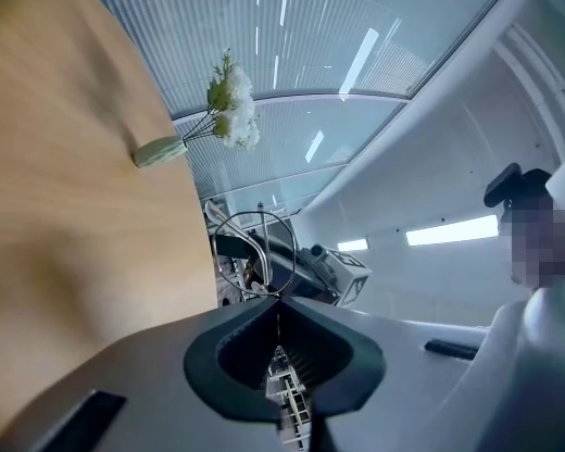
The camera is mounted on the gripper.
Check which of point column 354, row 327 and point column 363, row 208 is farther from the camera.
point column 363, row 208
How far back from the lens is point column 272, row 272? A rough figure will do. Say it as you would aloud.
seventeen centimetres
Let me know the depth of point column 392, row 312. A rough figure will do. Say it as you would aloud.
three hundred fifty-four centimetres
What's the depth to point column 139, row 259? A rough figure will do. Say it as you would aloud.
twenty-five centimetres
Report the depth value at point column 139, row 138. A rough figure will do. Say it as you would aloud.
thirty centimetres
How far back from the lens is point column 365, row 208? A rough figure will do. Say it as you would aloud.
three hundred forty-two centimetres
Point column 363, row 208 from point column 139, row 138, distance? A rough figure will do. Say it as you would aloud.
three hundred eighty-six centimetres
